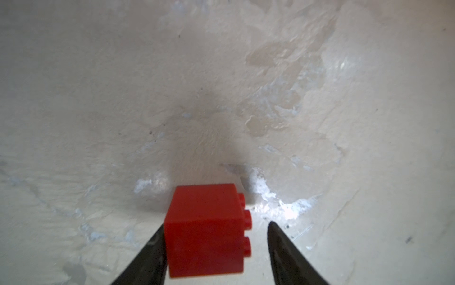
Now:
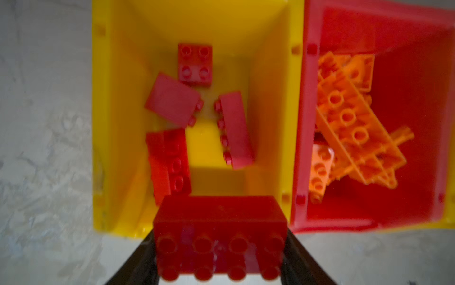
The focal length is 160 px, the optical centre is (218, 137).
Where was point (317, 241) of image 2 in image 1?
out of view
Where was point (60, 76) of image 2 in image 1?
out of view
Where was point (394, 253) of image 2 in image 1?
out of view
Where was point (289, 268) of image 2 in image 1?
on the gripper
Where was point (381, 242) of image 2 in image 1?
out of view
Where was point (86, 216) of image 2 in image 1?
out of view
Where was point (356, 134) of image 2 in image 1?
out of view
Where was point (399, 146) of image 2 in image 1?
out of view
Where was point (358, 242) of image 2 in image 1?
out of view
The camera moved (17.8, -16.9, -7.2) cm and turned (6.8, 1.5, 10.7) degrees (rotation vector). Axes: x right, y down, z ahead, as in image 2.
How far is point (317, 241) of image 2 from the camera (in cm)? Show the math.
In image 1: out of view, so can't triangulate
Depth by eye: about 19.9 cm
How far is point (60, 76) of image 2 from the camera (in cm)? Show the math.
In image 1: out of view, so can't triangulate
Depth by eye: about 15.5 cm
